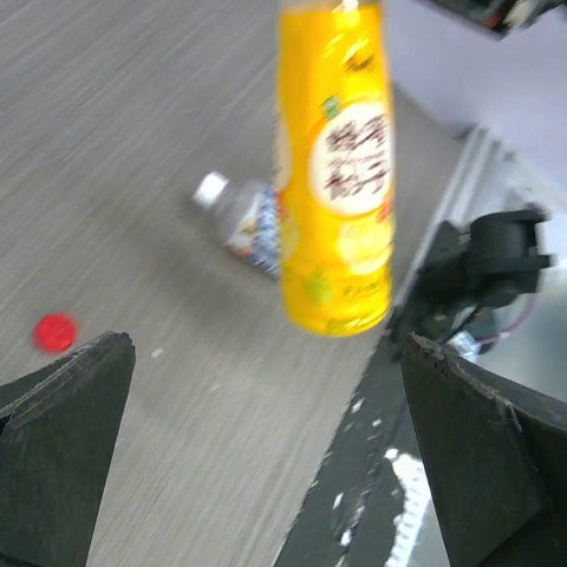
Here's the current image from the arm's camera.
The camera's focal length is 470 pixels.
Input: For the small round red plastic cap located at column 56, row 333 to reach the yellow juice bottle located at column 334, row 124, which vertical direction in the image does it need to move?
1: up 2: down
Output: 1
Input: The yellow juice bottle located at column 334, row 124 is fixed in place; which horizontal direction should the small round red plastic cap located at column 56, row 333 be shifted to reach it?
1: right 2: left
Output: 1
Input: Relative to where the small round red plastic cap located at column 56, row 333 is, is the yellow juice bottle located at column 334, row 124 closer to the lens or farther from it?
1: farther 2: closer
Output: 2
